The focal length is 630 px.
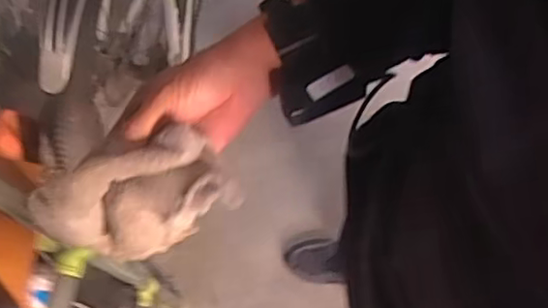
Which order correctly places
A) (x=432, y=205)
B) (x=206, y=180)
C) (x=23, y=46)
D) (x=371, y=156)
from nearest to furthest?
(x=432, y=205)
(x=206, y=180)
(x=371, y=156)
(x=23, y=46)

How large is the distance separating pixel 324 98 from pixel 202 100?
9.6 cm

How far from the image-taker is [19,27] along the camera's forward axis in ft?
4.551

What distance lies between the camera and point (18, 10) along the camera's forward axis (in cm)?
137.6

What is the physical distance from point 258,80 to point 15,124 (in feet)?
2.538

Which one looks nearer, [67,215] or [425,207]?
[425,207]

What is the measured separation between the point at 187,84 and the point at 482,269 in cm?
26.3

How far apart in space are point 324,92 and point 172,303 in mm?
1026

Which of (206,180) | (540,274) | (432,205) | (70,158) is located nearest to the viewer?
(540,274)

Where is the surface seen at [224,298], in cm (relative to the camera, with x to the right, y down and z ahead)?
(-11.2, 32.5, 142.0)

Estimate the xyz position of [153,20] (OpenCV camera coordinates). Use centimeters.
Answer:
(-26.0, -28.8, 135.8)

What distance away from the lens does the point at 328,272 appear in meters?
1.381

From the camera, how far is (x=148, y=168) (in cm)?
46.8

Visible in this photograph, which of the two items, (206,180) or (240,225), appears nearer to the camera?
(206,180)

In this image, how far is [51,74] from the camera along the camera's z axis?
0.943 metres

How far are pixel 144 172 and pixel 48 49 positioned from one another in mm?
544

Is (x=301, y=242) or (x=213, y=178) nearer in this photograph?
(x=213, y=178)

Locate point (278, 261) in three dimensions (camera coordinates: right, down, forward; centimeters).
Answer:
(1.0, 24.4, 144.0)

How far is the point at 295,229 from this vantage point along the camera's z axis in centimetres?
146.9

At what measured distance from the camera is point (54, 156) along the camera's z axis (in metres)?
1.013

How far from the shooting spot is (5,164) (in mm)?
693

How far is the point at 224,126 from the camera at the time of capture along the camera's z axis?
511 millimetres

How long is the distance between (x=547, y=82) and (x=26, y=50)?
135.4cm
